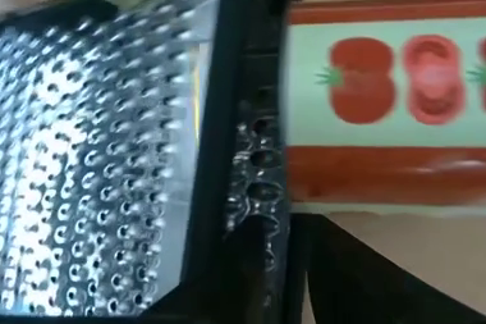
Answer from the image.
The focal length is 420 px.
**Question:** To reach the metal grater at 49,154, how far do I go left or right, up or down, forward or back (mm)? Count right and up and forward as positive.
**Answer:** -69, 14, 21

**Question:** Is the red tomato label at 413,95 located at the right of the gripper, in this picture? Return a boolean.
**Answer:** True

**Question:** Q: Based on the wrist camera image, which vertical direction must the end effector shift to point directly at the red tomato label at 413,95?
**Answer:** up

